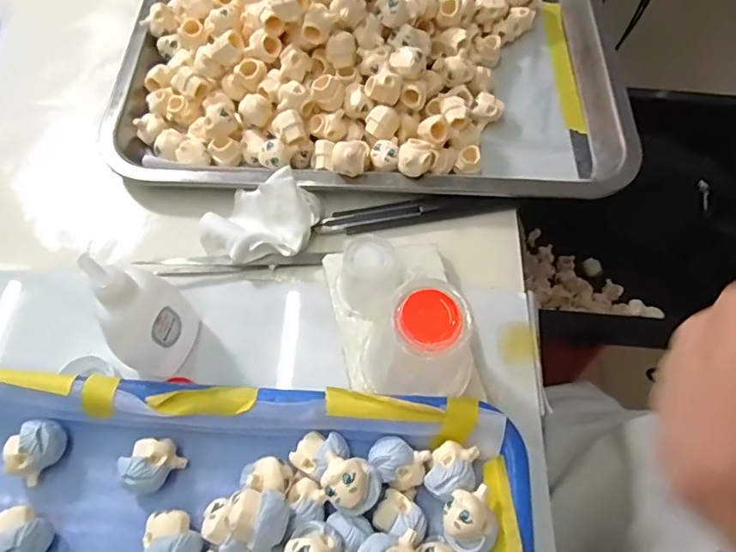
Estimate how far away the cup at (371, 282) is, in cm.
28.7
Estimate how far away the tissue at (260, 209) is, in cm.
31.2
